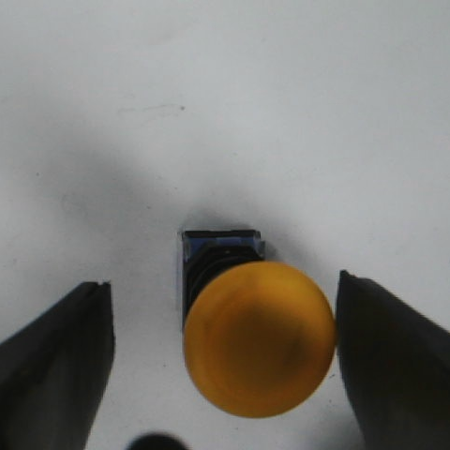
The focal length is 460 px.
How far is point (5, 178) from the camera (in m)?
0.166
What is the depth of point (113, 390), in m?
0.181
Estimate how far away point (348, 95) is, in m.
0.188
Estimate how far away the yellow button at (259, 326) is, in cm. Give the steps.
Actual size ≈ 3.8 cm
Edge pixels: (259, 262), (259, 416)
Apparent size = 416 - 262 = 154 px
Depth = focal length · actual size / apparent size = 460 · 3.8 / 154 = 11.4 cm
